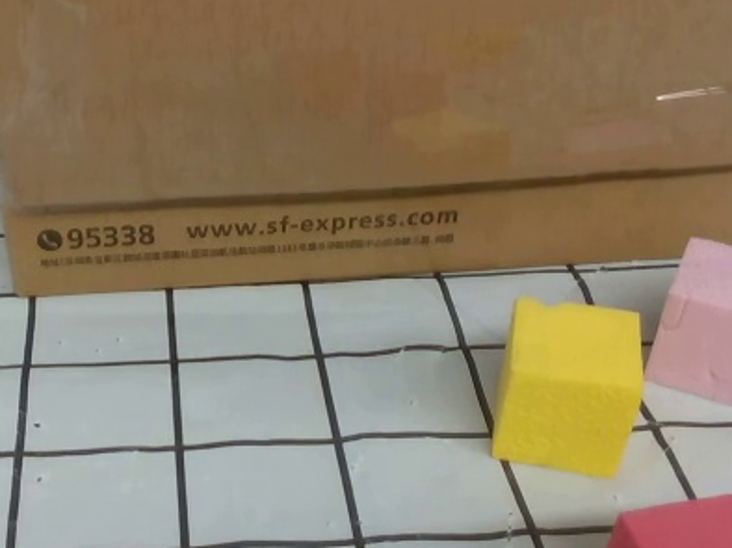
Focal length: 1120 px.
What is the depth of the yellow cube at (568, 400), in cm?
34.1
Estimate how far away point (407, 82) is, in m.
0.363
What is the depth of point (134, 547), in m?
0.325
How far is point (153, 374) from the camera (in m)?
0.383
